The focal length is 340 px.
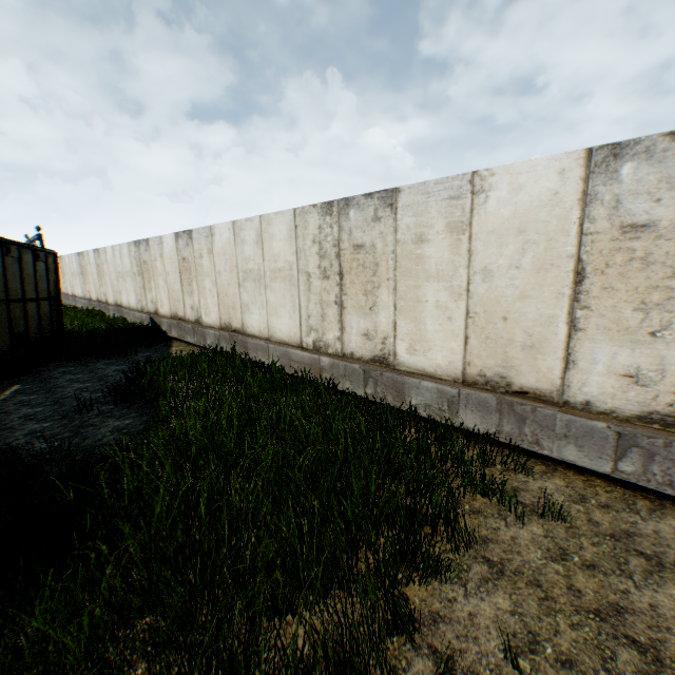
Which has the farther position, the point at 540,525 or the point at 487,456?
the point at 487,456

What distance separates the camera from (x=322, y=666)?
7.53 ft

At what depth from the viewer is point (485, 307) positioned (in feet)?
15.2

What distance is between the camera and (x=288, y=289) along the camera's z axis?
7.49m

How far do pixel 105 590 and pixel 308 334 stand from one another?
206 inches

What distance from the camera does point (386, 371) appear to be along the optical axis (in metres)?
5.95

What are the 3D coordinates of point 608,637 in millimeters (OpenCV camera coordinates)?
(1940, 2151, 2420)

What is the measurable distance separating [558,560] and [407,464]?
170 cm

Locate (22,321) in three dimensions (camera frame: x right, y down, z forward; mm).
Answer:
(-9131, -474, 9789)

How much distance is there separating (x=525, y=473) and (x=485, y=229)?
10.5 feet

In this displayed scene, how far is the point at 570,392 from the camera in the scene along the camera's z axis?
411 cm

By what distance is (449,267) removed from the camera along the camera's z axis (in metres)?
4.87

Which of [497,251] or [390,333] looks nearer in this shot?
[497,251]

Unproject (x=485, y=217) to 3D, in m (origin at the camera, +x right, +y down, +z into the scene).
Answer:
(1.94, -1.57, 4.42)

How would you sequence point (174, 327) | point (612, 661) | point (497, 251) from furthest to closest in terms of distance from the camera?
point (174, 327) → point (497, 251) → point (612, 661)

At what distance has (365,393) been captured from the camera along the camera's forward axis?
6387mm

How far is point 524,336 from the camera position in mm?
4348

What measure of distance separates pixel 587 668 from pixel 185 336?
12053 millimetres

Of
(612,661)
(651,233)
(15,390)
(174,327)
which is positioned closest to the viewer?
(612,661)

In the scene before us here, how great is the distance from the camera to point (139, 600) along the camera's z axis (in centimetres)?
258

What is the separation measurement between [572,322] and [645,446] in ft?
4.99

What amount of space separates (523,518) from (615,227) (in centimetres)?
316
